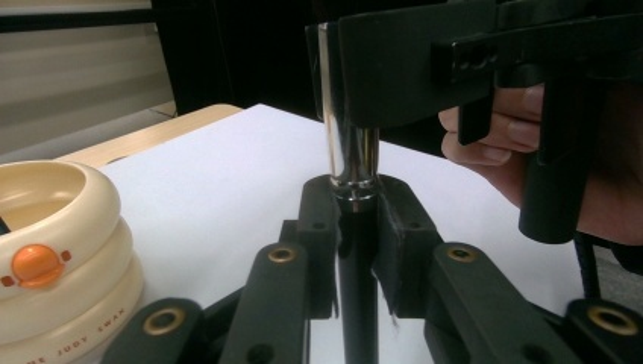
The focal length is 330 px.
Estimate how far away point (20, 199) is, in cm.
20.9
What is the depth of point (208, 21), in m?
1.27
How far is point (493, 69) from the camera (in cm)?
7.8
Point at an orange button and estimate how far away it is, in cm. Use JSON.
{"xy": [37, 266], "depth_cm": 15.6}
